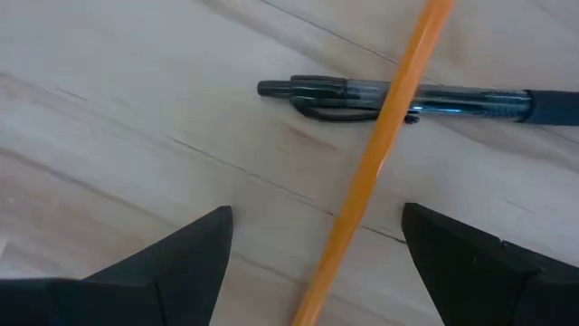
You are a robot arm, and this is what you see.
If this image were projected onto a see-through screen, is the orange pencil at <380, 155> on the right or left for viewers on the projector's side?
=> Right.
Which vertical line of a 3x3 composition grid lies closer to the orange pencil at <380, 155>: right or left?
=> Right.
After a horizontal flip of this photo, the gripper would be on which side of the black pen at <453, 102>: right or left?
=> Right.
